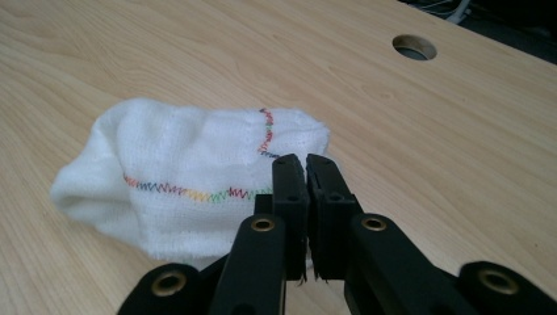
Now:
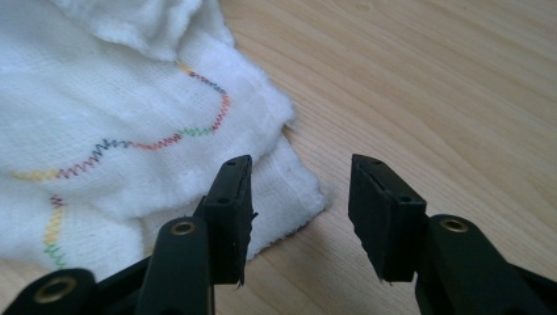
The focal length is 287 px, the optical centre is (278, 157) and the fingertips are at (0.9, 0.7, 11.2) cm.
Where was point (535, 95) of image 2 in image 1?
[518, 168]
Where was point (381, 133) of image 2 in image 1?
[398, 189]
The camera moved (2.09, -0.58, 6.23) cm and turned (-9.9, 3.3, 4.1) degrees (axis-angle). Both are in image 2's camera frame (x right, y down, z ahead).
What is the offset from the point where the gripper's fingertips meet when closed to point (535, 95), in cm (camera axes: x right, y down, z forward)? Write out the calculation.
In image 1: (518, 168)
Lens distortion: small
Corrected for the turn = (518, 168) rotated by (9.9, -3.3, -4.1) degrees = (492, 103)
Parallax in x = 492 − 535 = -43 px
Pixels from centre = 492 − 278 = 214 px
Depth = (focal length × move right − pixels from centre × move ahead) / parallax = (287 × 2.09 − 214 × 6.23) / (-43) = (599.83 − 1333.22) / (-43) = -733.39 / (-43) = 17.1 cm
Right of the camera ≈ 15.5 cm
Down from the camera ≈ -3.7 cm
Offset = (right, down, depth) − fingertips = (15.5, -3.7, 17.1) − (0.9, 0.7, 11.2) = (14.6, -4.4, 5.9) cm
Between the fingers? no
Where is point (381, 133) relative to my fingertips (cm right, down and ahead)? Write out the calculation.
In image 1: (398, 189)
Lens distortion: small
Corrected for the turn = (398, 189) rotated by (9.9, -3.3, -4.1) degrees = (379, 131)
Parallax in x = 379 − 381 = -2 px, too small to triangulate
Estimated depth ≈ 15.4 cm
Right of the camera = (x − centre x) × depth / focal length = (381 − 278) × 15.4 / 287 = 5.5 cm
Down from the camera = (y − centre y) × depth / focal length = (133 − 157) × 15.4 / 287 = -1.3 cm
Offset = (right, down, depth) − fingertips = (5.5, -1.3, 15.4) − (0.9, 0.7, 11.2) = (4.6, -2.0, 4.2) cm
Between the fingers? no
